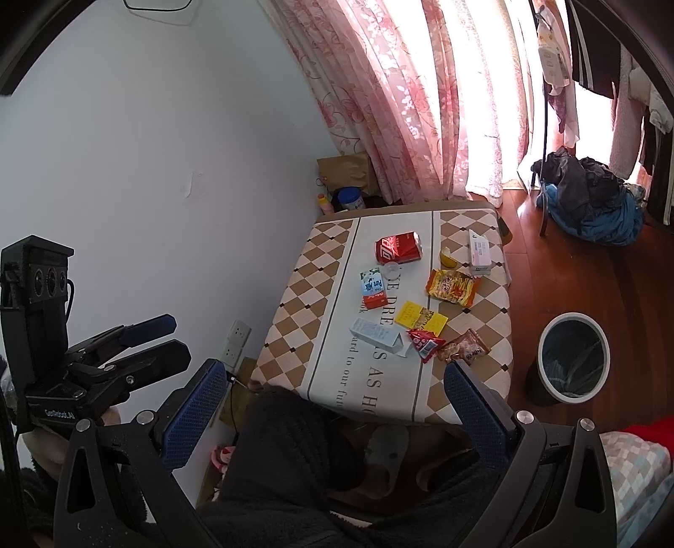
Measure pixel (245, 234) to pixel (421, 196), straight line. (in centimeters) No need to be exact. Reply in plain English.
From pixel (245, 234) to pixel (421, 196) it is 85 centimeters.
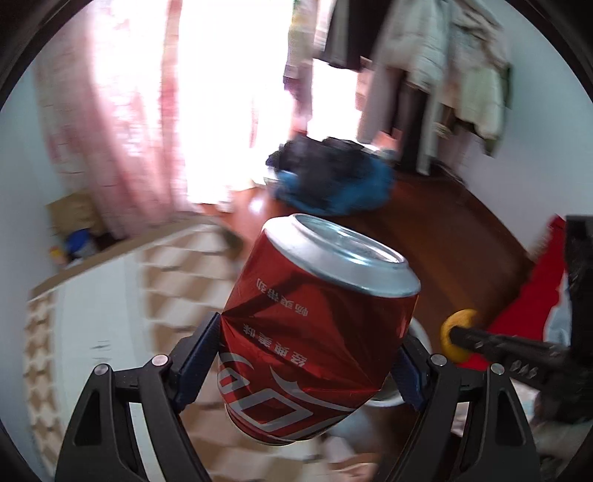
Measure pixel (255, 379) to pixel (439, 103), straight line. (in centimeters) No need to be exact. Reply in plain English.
From pixel (255, 379) to pixel (439, 103) it is 117 centimeters.
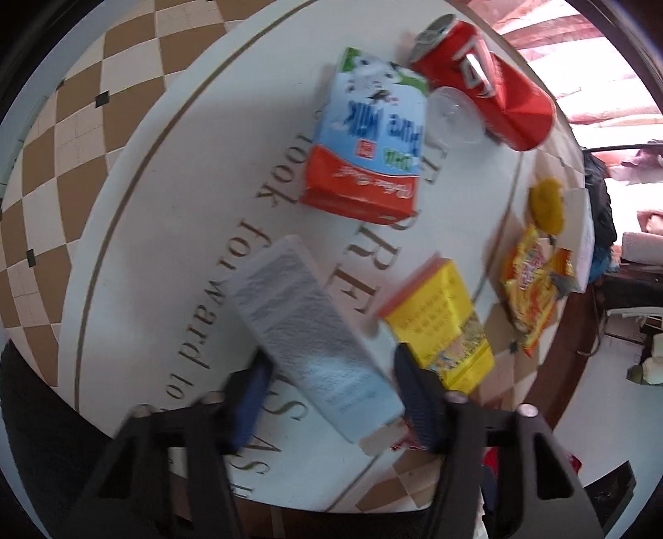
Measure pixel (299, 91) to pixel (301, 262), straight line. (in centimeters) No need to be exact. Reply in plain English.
From pixel (299, 91) to pixel (301, 262) it is 9 centimeters.
